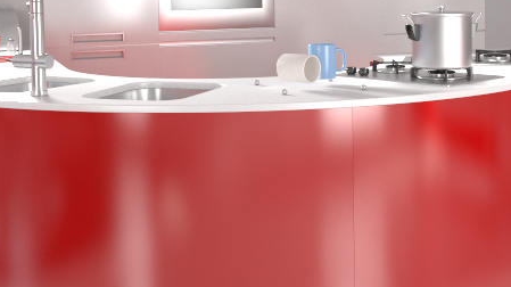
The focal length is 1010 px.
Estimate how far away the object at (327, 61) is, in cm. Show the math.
Opposite edges: (308, 52), (345, 52)
Physical size ~ 10.9 cm
Size in pixels = 345 - 308 = 37 px
Depth = focal length * physical size / size in pixels = 1010 * 10.9 / 37 = 297.5 cm
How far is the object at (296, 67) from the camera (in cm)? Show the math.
Opposite edges: (276, 66), (320, 69)
Physical size ~ 12.7 cm
Size in pixels = sqrt((320 - 276)**2 + (69 - 66)**2) = 44 px
Depth = focal length * physical size / size in pixels = 1010 * 12.7 / 44 = 291.5 cm
